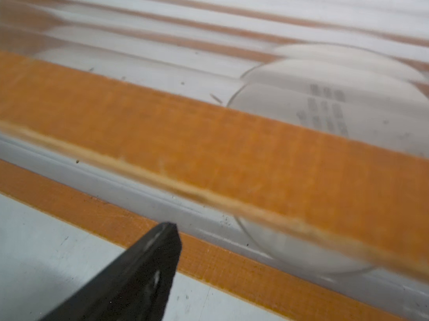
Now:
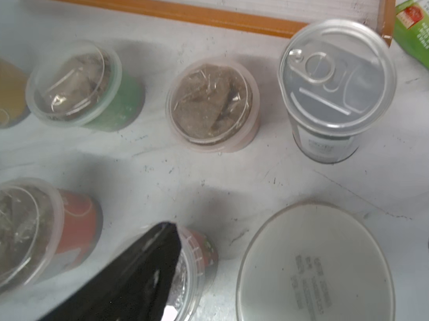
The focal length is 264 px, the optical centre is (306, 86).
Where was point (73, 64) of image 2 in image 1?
out of view
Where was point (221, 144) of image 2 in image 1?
out of view
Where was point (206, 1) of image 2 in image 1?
[183, 212]
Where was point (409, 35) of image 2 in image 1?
out of view
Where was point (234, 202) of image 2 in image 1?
out of view
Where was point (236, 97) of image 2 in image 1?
out of view
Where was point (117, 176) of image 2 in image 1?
out of view
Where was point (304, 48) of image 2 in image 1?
out of view
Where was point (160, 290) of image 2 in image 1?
on the gripper
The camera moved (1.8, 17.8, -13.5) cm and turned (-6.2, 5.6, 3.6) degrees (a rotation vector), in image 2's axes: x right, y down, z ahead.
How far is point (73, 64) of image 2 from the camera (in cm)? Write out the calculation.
Match in image 1: out of view, so can't triangulate
Estimated depth ~ 24.5 cm
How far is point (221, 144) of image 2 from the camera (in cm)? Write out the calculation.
Match in image 1: out of view, so can't triangulate
Estimated depth ~ 21.7 cm
